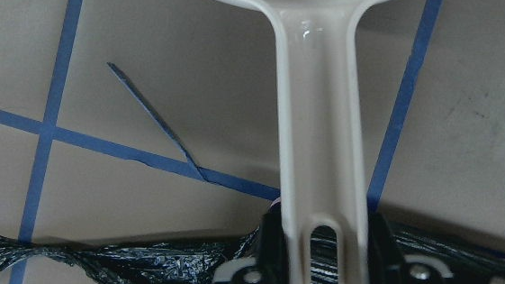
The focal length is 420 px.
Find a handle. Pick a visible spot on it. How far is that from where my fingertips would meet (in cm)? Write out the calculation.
Where the fingertips would meet: at (322, 242), depth ≈ 16.0 cm
Handle: at (322, 185), depth ≈ 15.2 cm
Ahead = object depth − fingertip depth = 15.2 − 16.0 = -0.8 cm
Right of the fingertips ≈ -0.1 cm
Down from the fingertips ≈ -2.4 cm
Total distance = √(ahead² + right² + down²) = √((-0.8)² + (-0.1)² + (-2.4)²) = 2.5 cm
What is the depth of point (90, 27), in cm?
29.2
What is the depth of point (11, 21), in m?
0.29
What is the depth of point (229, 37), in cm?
28.9
